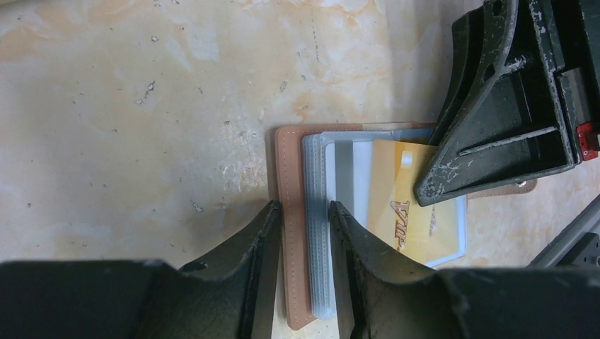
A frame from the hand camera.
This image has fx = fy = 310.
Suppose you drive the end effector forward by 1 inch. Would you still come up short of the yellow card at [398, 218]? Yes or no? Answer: No.
